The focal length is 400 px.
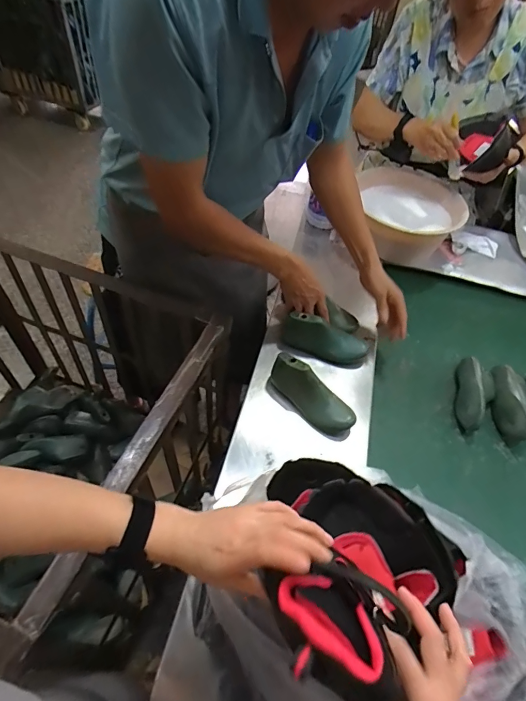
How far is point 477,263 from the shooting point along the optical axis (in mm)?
1097

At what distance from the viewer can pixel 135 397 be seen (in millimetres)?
1289

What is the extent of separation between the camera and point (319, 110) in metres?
0.671

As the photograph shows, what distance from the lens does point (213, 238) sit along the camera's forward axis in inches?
30.05

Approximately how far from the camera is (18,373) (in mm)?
1760

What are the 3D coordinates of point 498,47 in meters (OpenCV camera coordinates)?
(0.581, -0.747, 0.995)

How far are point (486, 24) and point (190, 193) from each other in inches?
34.27

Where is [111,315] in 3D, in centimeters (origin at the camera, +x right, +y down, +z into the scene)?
(-40.4, -9.3, 107.6)

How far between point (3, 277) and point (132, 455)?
5.836ft

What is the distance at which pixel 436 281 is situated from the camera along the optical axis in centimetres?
105.7

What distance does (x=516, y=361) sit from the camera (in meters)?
0.943

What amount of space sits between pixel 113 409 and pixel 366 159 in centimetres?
112.1

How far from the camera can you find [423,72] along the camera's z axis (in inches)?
41.14

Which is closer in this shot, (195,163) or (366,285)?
(195,163)

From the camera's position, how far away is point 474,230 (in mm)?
1187

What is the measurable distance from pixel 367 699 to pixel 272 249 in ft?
2.100

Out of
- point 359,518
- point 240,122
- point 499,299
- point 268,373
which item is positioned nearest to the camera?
point 359,518

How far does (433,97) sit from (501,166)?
0.863ft

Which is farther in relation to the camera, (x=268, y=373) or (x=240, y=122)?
(x=268, y=373)

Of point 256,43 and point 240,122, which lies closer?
point 256,43

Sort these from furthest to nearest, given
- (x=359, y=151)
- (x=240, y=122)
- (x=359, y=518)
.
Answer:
(x=359, y=151), (x=240, y=122), (x=359, y=518)

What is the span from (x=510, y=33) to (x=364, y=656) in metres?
1.317

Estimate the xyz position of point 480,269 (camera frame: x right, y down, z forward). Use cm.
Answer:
(58.6, -22.0, 108.9)
